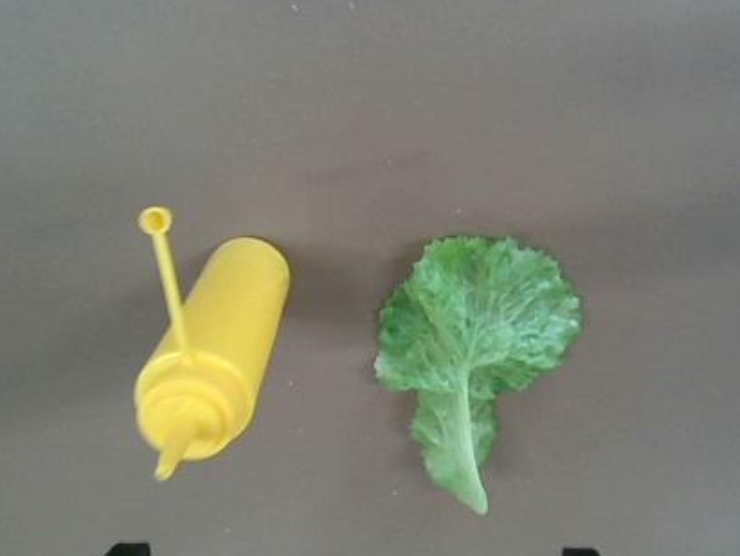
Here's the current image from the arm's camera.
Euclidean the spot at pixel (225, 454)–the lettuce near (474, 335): 185mm
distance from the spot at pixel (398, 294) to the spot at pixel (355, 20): 151mm
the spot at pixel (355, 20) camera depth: 356mm
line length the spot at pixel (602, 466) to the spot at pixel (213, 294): 294mm
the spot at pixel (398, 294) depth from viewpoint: 411mm
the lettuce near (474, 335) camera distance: 403mm
